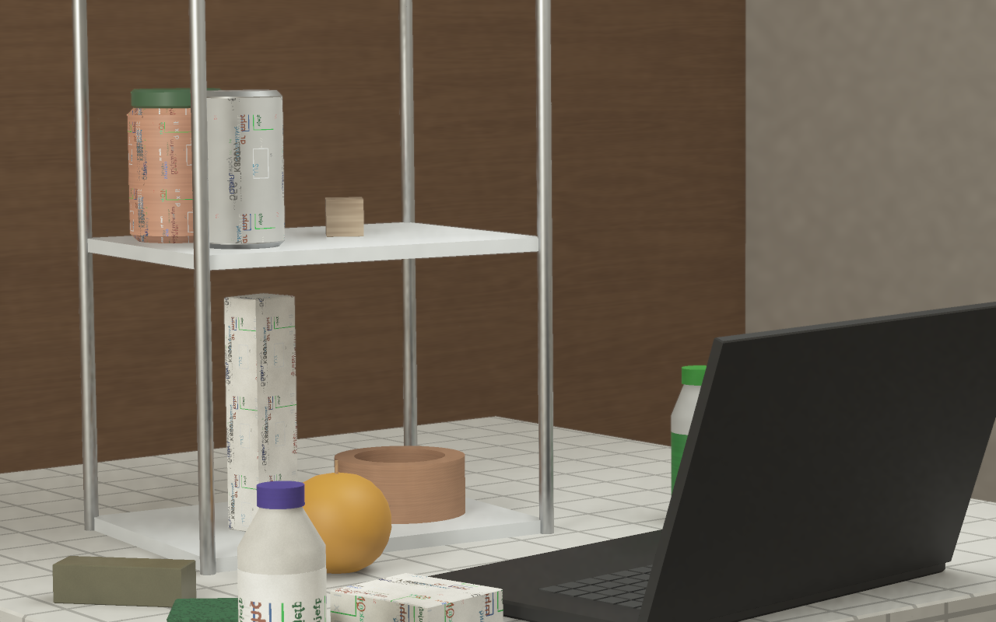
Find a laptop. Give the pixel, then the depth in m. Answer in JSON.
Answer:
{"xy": [794, 478], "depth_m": 1.872}

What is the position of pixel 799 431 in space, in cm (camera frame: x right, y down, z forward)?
(20.5, 8.2, 185.4)

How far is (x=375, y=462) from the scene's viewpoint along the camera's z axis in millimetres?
2237

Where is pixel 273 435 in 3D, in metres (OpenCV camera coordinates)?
(-0.180, 0.100, 2.188)

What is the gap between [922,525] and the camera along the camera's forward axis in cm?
201.6

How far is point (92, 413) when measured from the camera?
225.8cm

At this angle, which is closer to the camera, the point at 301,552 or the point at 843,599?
the point at 301,552

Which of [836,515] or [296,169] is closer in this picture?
[836,515]

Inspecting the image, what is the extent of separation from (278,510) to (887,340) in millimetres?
458

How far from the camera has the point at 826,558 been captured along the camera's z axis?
6.373ft

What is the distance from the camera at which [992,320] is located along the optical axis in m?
1.97

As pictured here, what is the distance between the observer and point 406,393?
241.6cm

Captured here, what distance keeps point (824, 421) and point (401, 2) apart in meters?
0.69

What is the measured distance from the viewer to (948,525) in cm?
204.1

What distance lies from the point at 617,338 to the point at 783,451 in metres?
4.21

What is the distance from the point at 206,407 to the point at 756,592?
17.72 inches

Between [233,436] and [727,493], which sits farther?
[233,436]

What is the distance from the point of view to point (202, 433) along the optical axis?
206.4cm
